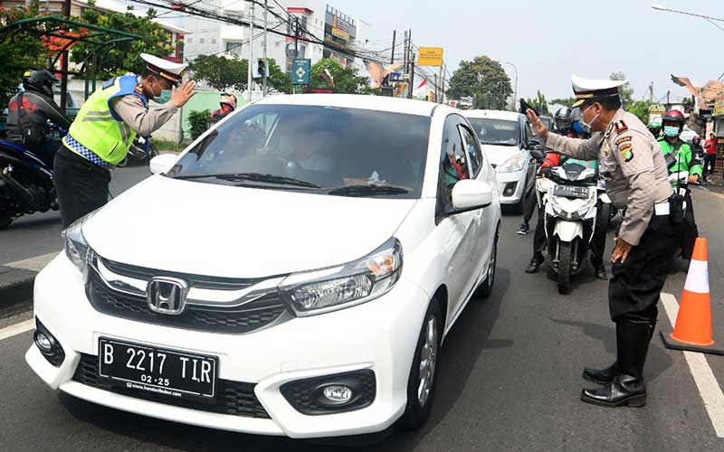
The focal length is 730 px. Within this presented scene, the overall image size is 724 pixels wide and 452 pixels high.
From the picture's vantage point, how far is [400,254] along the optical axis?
3209 mm

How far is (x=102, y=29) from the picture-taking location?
12.7 meters

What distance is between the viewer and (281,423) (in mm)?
2844

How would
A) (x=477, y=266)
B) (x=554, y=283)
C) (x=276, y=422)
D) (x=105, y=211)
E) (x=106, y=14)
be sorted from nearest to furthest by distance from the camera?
(x=276, y=422) → (x=105, y=211) → (x=477, y=266) → (x=554, y=283) → (x=106, y=14)

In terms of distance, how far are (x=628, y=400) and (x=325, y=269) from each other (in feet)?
7.08

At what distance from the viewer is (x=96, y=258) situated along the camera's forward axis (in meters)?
3.11

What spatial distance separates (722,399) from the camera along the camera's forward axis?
430 cm

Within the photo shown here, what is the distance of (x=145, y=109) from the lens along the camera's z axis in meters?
4.68

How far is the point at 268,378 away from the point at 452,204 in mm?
1629

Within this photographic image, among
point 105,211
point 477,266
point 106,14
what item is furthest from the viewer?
point 106,14

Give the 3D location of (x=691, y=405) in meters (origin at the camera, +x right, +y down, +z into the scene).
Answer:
(1.87, 1.02, 4.17)

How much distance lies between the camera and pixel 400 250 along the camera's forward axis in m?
3.22

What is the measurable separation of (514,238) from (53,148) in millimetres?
5820

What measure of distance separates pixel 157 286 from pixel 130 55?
3394cm

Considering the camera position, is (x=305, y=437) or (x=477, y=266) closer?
(x=305, y=437)

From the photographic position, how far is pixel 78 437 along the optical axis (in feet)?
10.6

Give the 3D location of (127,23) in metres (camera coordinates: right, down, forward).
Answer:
(-10.48, -9.03, 32.78)

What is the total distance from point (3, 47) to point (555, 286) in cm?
1051

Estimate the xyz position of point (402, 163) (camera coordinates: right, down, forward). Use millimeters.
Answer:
(225, -352, 4109)

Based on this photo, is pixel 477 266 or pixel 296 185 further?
pixel 477 266

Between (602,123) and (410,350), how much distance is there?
1949 mm

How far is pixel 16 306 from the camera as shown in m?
5.24

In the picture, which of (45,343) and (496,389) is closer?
(45,343)
